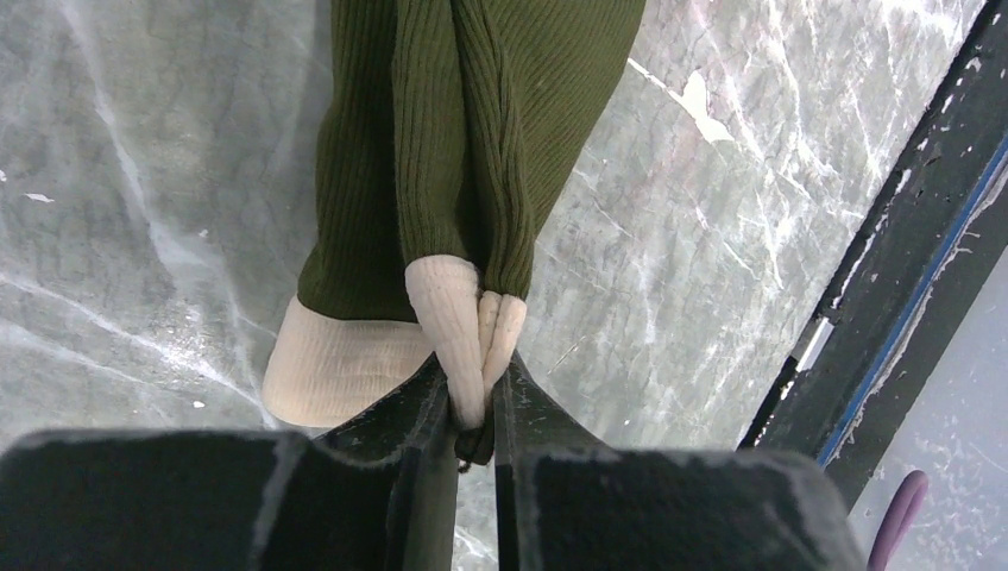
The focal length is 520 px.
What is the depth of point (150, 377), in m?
0.145
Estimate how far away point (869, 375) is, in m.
0.287
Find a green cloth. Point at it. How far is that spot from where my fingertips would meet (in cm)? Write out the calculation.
Where the fingertips would meet: at (481, 349), depth ≈ 14.9 cm
Green cloth: at (473, 80), depth ≈ 11.3 cm
Forward = object depth − fingertip depth = 11.3 − 14.9 = -3.6 cm
Right of the fingertips ≈ 0.0 cm
Down from the fingertips ≈ -6.3 cm
Total distance = √(forward² + right² + down²) = √((-3.6)² + 0.0² + (-6.3)²) = 7.3 cm
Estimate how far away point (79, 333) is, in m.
0.135
